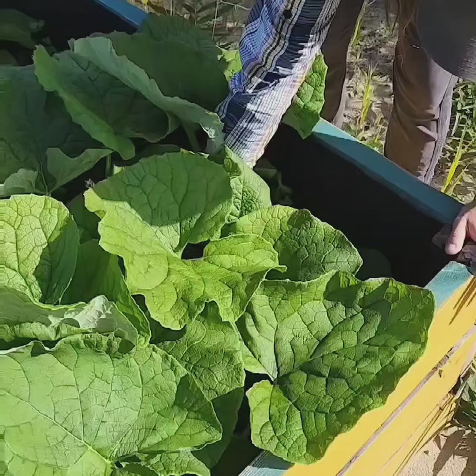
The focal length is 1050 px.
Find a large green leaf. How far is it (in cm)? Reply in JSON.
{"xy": [328, 356], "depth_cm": 186.6}
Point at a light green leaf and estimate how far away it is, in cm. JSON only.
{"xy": [166, 229], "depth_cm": 195.9}
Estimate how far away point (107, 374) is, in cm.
174.4
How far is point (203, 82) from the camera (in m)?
2.28
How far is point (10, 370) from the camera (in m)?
1.67
